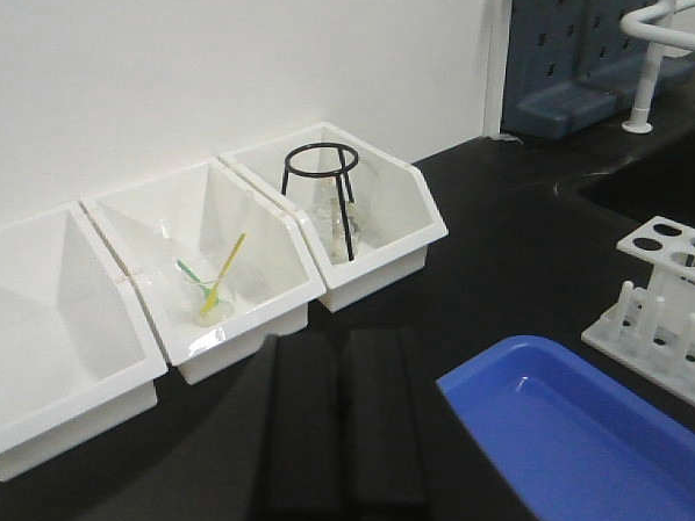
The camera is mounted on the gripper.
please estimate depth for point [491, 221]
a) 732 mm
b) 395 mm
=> a) 732 mm
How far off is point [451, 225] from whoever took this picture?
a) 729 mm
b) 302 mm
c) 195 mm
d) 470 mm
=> a) 729 mm
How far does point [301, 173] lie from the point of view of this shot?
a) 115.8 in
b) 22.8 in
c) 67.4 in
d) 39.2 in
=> b) 22.8 in
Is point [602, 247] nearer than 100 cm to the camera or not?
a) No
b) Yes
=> b) Yes
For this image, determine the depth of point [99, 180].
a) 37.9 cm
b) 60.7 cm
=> b) 60.7 cm
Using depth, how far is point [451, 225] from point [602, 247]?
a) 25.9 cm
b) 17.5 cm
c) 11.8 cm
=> b) 17.5 cm
